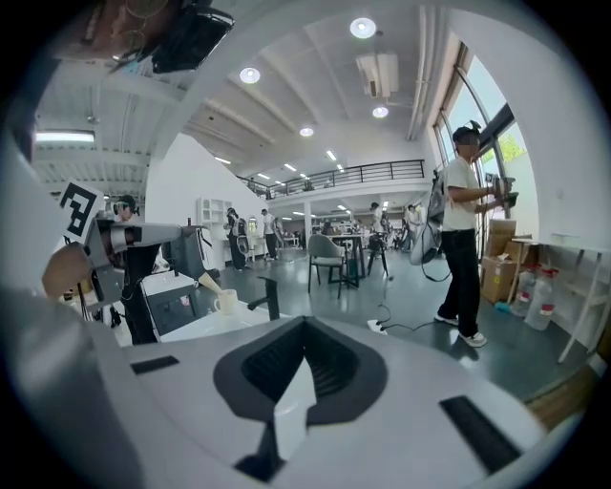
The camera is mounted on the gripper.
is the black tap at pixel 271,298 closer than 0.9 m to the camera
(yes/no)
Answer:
yes
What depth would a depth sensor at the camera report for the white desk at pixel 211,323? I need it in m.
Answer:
I'd say 0.49 m.
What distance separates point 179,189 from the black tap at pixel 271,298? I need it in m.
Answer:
About 3.77 m apart.
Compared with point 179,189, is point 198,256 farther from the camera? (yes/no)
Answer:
no
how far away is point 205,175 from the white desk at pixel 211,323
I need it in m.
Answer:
Roughly 4.13 m.
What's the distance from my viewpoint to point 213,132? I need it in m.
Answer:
Roughly 4.79 m from the viewpoint.
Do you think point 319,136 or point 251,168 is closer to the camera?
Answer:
Point 319,136 is in front.
